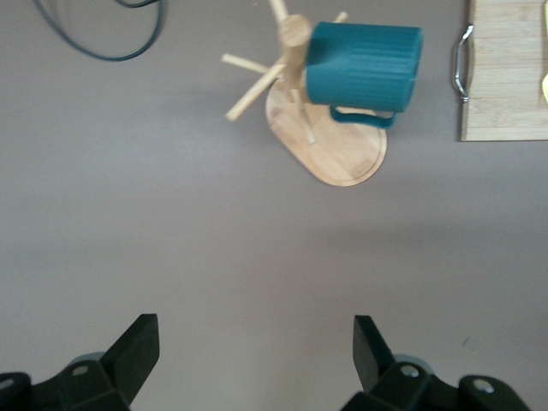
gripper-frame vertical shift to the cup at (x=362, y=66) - Up by 7.1 in
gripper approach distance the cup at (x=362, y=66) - 6.0 in
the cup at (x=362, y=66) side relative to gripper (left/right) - Right
